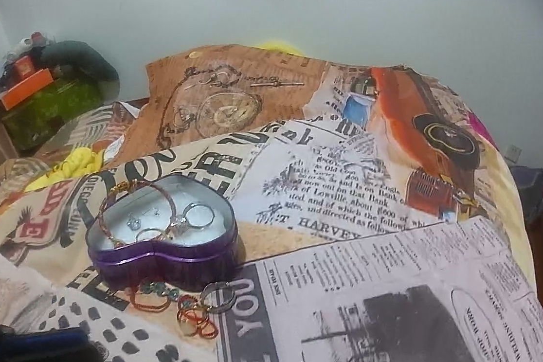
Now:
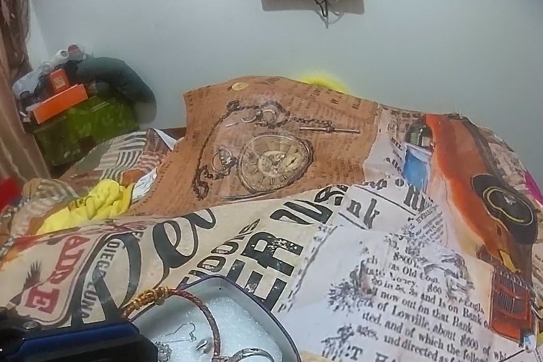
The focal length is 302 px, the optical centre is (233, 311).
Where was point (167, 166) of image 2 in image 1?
[133, 130]
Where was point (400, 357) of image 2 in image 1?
[321, 219]
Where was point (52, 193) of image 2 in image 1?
[27, 170]
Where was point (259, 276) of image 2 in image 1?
[208, 181]
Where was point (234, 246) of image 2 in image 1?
[188, 164]
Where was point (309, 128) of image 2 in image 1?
[258, 84]
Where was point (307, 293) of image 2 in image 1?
[246, 188]
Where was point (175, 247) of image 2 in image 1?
[143, 176]
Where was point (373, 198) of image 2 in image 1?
[308, 128]
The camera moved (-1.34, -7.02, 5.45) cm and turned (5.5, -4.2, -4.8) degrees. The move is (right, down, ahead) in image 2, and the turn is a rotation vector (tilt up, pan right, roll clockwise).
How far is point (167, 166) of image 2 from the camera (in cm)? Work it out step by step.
Match in image 1: (133, 130)
Lens distortion: too large to triangulate
Depth ≈ 54.5 cm
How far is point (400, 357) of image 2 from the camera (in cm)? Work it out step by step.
Match in image 1: (321, 219)
Lens distortion: too large to triangulate
Depth ≈ 16.0 cm
